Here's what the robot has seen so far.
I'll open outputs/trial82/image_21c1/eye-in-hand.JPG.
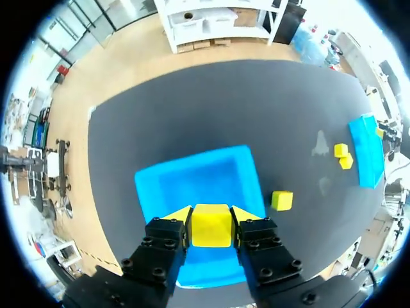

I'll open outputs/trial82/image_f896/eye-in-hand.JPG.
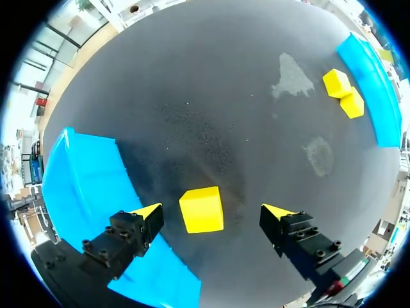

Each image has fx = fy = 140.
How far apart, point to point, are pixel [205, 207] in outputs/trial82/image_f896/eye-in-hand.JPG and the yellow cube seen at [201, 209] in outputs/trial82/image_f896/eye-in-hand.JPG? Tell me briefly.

roughly 0.3 cm

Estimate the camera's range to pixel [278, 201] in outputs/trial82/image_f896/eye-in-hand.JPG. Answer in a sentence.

It's roughly 12.0 cm from the lens.

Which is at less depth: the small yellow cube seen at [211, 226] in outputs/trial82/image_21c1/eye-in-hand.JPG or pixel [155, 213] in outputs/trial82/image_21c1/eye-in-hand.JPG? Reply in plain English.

The small yellow cube seen at [211, 226] in outputs/trial82/image_21c1/eye-in-hand.JPG, I think.

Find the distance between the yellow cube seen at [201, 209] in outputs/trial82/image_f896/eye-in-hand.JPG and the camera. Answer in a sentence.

That's 9.5 cm.

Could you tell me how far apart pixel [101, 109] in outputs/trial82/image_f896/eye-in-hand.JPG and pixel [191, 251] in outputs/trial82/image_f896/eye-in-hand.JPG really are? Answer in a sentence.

I'd say 21.4 cm.

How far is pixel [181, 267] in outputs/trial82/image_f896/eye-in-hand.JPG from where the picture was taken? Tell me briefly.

Maybe 11.8 cm.

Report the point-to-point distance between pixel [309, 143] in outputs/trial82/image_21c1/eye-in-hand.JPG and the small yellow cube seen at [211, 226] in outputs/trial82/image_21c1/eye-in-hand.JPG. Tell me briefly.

Close to 28.1 cm.

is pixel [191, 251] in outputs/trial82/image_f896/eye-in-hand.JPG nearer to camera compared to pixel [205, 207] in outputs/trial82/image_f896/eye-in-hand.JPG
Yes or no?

No

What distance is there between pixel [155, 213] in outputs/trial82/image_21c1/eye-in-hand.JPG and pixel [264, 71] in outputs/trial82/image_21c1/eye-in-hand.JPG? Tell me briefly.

About 37.8 cm.

